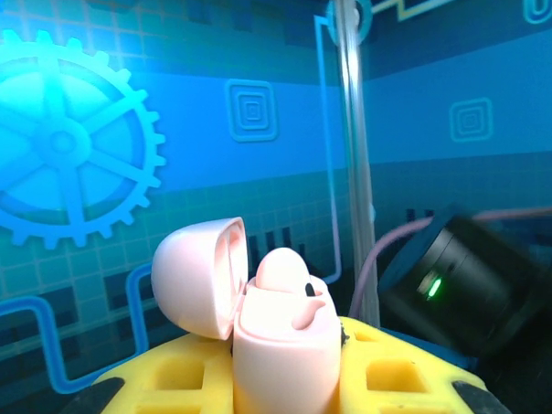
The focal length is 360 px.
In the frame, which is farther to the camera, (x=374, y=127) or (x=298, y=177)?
(x=374, y=127)

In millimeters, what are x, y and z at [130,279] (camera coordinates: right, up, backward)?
(-226, -112, -551)

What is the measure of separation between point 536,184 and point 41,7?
79.7cm

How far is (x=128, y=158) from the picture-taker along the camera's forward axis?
54.9cm

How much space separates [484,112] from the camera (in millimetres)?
640

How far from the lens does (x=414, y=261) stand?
186mm

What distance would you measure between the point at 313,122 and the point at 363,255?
0.344 metres

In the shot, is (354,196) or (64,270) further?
(354,196)

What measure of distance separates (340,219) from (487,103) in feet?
1.258

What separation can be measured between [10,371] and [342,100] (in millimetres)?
783

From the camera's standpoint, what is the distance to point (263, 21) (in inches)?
27.64

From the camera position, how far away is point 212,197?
2.100 ft

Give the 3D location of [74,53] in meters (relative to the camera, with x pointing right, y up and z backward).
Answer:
(-0.282, 0.215, -0.499)

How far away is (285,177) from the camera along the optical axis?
29.33 inches

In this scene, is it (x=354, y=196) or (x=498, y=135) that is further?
(x=354, y=196)

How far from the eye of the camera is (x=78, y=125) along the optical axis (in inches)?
19.84

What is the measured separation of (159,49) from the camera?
1.885ft

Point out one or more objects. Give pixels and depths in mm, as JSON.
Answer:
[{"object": "pink bud", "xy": [282, 269], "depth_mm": 83}, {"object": "pink case", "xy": [286, 356], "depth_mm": 59}]
